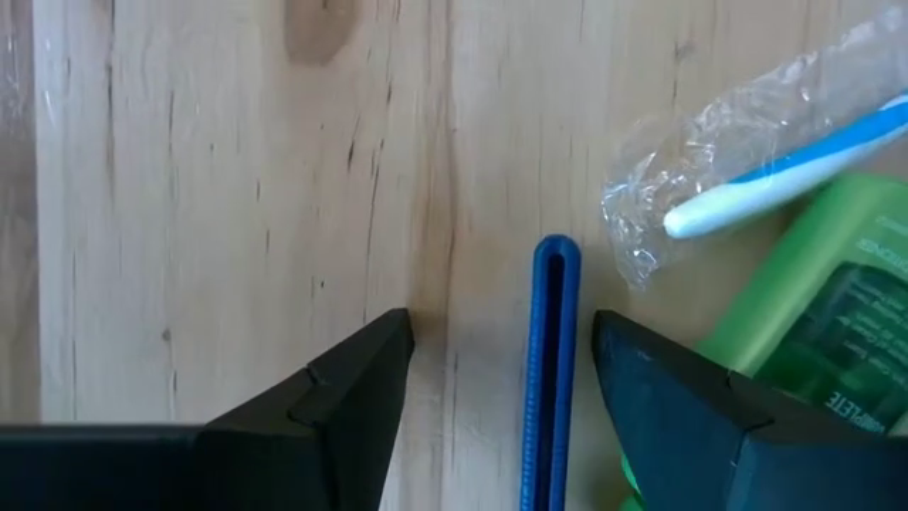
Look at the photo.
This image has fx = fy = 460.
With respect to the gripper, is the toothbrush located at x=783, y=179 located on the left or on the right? Right
